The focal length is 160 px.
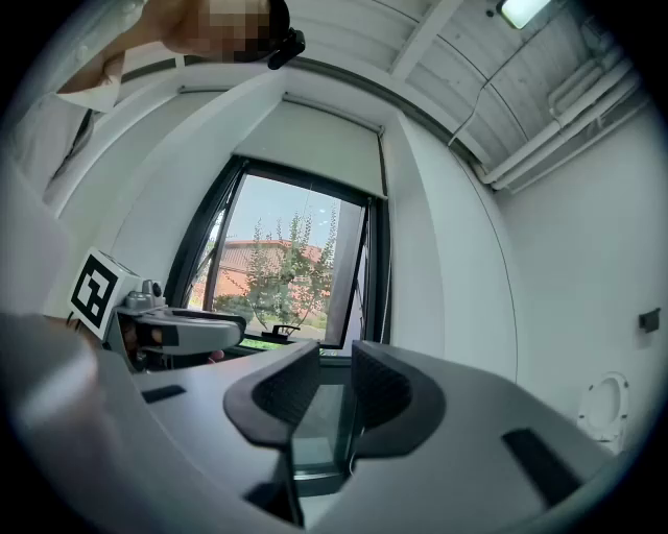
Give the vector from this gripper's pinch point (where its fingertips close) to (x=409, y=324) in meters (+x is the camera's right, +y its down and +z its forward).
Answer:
(0.246, 0.145, 0.356)

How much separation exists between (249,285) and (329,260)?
0.393 meters

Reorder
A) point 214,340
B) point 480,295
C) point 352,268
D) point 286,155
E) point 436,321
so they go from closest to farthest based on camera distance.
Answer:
point 214,340, point 436,321, point 480,295, point 286,155, point 352,268

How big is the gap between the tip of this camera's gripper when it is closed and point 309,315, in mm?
655

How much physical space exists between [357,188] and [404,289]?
49.8 cm

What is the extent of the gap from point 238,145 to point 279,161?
0.687 ft

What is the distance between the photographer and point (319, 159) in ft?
2.161

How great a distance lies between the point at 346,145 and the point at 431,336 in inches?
38.58

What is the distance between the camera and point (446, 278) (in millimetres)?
389

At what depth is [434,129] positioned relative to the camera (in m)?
0.954

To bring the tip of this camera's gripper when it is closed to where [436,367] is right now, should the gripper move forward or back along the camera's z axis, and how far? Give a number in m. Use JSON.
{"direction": "back", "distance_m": 0.048}

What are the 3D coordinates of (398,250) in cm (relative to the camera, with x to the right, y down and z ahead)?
(25.3, -5.2, 60.9)

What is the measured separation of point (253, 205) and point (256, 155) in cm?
23.7

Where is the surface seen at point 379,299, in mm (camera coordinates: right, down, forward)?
(172, 143, 597)

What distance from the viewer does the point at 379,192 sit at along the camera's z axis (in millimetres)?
732

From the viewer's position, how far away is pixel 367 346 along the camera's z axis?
3.80 inches

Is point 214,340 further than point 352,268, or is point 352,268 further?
point 352,268

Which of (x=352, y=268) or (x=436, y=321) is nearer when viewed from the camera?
(x=436, y=321)

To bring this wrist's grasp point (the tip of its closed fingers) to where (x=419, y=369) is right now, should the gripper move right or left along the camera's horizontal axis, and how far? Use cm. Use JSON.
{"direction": "right", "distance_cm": 4.6}

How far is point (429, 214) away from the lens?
0.470 meters

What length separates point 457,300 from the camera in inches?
15.14

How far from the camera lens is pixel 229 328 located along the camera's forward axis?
13.7 cm

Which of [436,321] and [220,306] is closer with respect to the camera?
[436,321]

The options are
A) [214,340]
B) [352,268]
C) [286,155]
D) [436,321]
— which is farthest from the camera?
[352,268]

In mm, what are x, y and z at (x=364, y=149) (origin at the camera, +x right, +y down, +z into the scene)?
(177, -691, 824)

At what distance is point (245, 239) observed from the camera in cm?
67.3

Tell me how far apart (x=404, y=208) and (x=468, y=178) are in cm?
85.4
